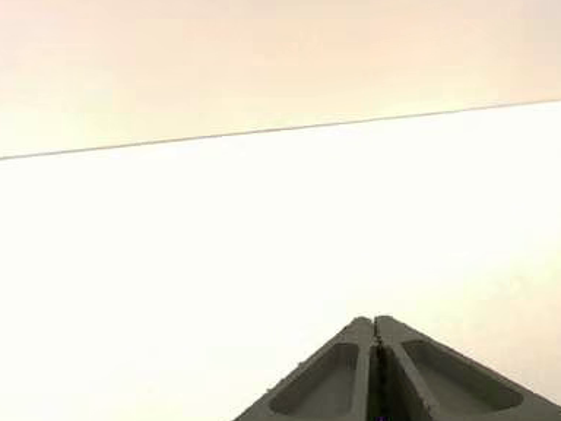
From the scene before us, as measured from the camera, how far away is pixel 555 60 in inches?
32.22

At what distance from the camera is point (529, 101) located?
34.05 inches

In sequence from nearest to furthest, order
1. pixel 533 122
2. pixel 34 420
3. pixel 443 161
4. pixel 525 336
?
pixel 34 420
pixel 525 336
pixel 443 161
pixel 533 122

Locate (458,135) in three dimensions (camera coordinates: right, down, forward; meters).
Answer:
(0.230, -0.097, 0.806)

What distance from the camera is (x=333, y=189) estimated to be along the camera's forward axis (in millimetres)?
716

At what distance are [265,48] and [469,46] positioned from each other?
0.259m

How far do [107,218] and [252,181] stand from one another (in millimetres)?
158

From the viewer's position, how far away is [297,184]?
2.349 ft

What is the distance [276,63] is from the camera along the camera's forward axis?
0.697 metres

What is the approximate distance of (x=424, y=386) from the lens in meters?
0.098

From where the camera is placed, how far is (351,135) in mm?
786

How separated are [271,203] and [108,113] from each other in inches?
7.63

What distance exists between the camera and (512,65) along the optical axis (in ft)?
2.638

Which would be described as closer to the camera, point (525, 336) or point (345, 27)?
point (525, 336)

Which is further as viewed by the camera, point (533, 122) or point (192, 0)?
point (533, 122)

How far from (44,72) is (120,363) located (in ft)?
0.952

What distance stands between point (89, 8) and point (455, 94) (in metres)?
0.454

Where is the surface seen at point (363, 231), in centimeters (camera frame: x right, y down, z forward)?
(8.9, 2.3, 67.4)

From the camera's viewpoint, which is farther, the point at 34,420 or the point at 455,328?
the point at 455,328

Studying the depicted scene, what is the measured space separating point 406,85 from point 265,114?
0.181m

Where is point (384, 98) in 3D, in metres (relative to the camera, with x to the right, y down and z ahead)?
(0.130, -0.138, 0.781)

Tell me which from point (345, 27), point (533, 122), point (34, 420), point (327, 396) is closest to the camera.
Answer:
point (327, 396)

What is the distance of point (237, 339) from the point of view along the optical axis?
0.568m
